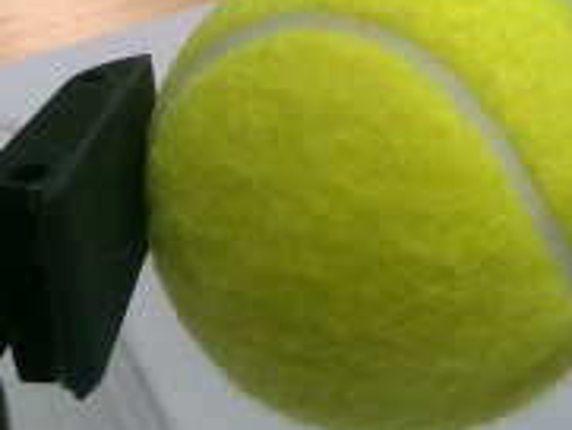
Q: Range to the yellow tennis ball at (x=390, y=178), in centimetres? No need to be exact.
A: ~8 centimetres
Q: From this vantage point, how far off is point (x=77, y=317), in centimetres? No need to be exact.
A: ~8 centimetres
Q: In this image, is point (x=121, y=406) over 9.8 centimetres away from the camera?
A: yes
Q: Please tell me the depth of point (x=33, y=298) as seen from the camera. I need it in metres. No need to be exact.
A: ~0.08 metres
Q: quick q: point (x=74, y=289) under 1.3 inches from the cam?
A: no
